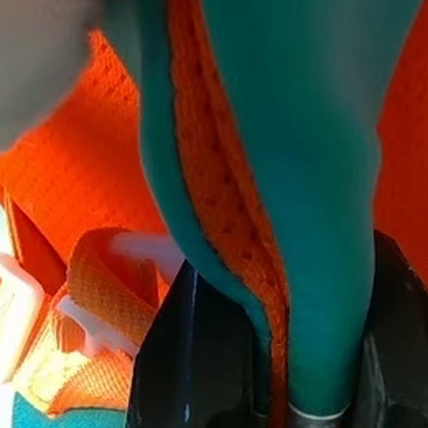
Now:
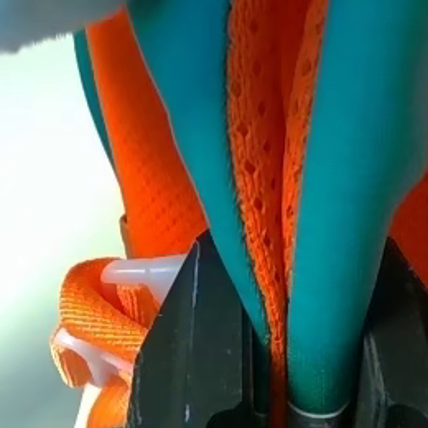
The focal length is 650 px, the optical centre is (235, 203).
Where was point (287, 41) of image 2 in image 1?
moved
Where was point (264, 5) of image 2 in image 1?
moved
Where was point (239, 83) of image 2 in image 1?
moved
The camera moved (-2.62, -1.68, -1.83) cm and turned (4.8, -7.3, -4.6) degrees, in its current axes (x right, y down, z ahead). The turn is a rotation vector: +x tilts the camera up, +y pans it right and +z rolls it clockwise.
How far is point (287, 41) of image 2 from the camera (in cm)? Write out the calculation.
Same point in image 1: it moved, so can't triangulate
Depth ≈ 7.5 cm
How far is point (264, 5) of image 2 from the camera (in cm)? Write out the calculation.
Same point in image 1: it moved, so can't triangulate
Depth ≈ 7.1 cm
